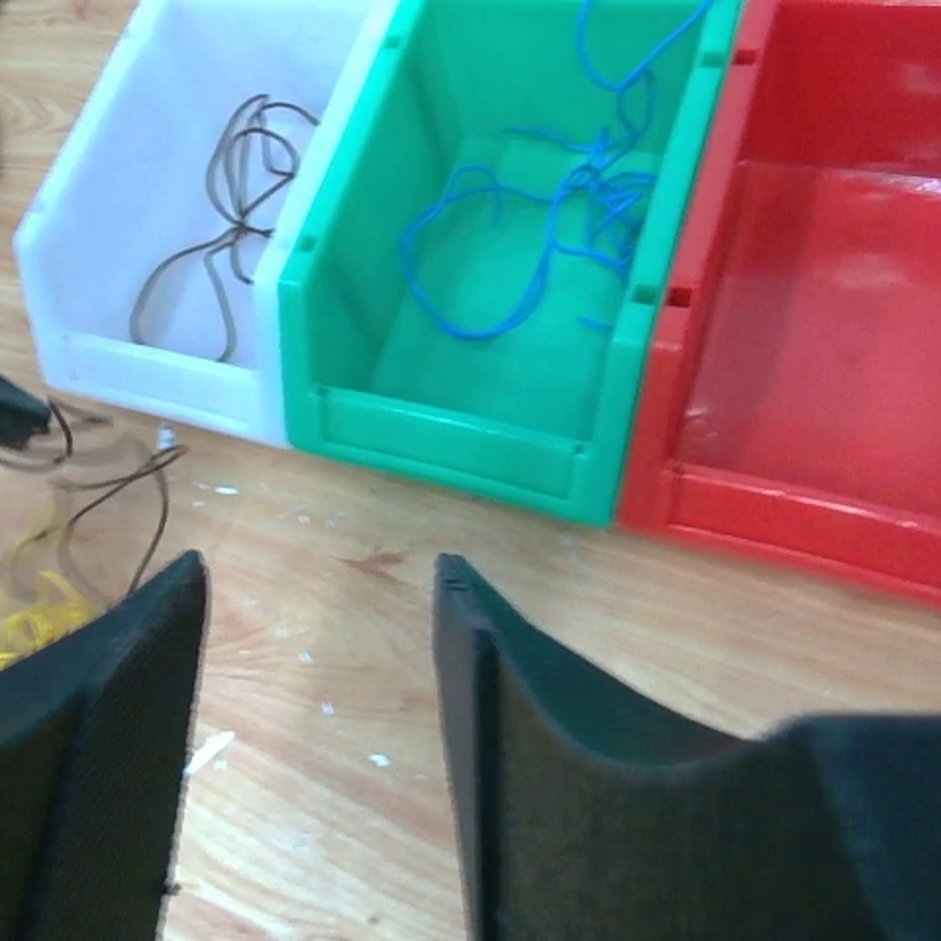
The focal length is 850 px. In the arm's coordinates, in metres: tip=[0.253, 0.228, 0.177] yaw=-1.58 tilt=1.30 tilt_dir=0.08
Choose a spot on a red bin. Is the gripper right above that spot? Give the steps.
Red bin: pixel (910, 410)
Going straight down, the gripper lands at: (477, 706)
Offset right in the picture ≈ 0.154 m
Offset up in the picture ≈ 0.091 m
Picture right, in the arm's axes = (cos(yaw), sin(yaw)) = (cos(-1.58), sin(-1.58)) = (-0.009, -1.000)
Picture up, in the arm's axes = (-sin(yaw), cos(yaw)) = (1.000, -0.009)
Move = offset right · picture right + offset up · picture up = 0.154 · (-0.009, -1.000) + 0.091 · (1.000, -0.009) = (0.090, -0.155) m
Goal = tip + move = (0.253, 0.228) + (0.090, -0.155) = (0.343, 0.073) m
Length of the move = √(0.090² + (-0.155)²) = 0.179 m
Lined up (within 0.02 m)? 0.179 ≥ 0.02, so no
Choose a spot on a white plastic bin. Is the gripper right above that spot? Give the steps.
White plastic bin: pixel (206, 53)
Going straight down, the gripper lands at: (477, 706)
Offset right in the picture ≈ -0.100 m
Offset up in the picture ≈ 0.283 m
Picture right, in the arm's axes = (cos(yaw), sin(yaw)) = (cos(-1.58), sin(-1.58)) = (-0.009, -1.000)
Picture up, in the arm's axes = (-sin(yaw), cos(yaw)) = (1.000, -0.009)
Move = offset right · picture right + offset up · picture up = -0.100 · (-0.009, -1.000) + 0.283 · (1.000, -0.009) = (0.284, 0.097) m
Goal = tip + move = (0.253, 0.228) + (0.284, 0.097) = (0.537, 0.325) m
Length of the move = √(0.284² + 0.097²) = 0.300 m
Lined up (within 0.02 m)? 0.300 ≥ 0.02, so no
